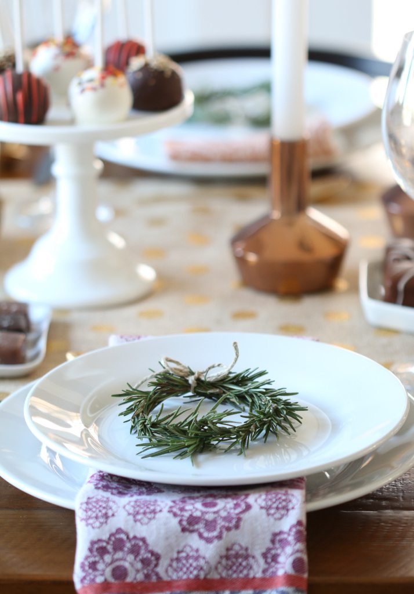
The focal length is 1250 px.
The white serving platter at (286, 359) and the pink rolled napkin at (249, 146): which one is nearer to the camera? Answer in a sentence. In the comparison between the white serving platter at (286, 359) and the pink rolled napkin at (249, 146), the closer to the camera is the white serving platter.
The rosemary wreath at (214, 422) and the copper candle holder at (290, 232): which one is nearer to the camera? Answer in a sentence. In the comparison between the rosemary wreath at (214, 422) and the copper candle holder at (290, 232), the closer to the camera is the rosemary wreath.
The surface at (71, 278) and the twine knot at (197, 375): which one is nearer to the camera? Answer in a sentence. In the comparison between the surface at (71, 278) and the twine knot at (197, 375), the closer to the camera is the twine knot at (197, 375).
The surface at (315, 200) and the surface at (299, 303): which one is nearer to the camera? Answer in a sentence. In the comparison between the surface at (315, 200) and the surface at (299, 303), the closer to the camera is the surface at (299, 303).
What's the z-distance of the surface at (288, 104) from the camera? Use centimeters. Round it. Answer in a sentence. From where the picture was taken, the surface at (288, 104) is about 95 cm away.
how far away is the copper candle holder at (290, 232) from the rosemary wreath at (214, 422)
Use centimeters. Round it. Answer in a sentence. The distance separating the rosemary wreath at (214, 422) and the copper candle holder at (290, 232) is roughly 34 cm.
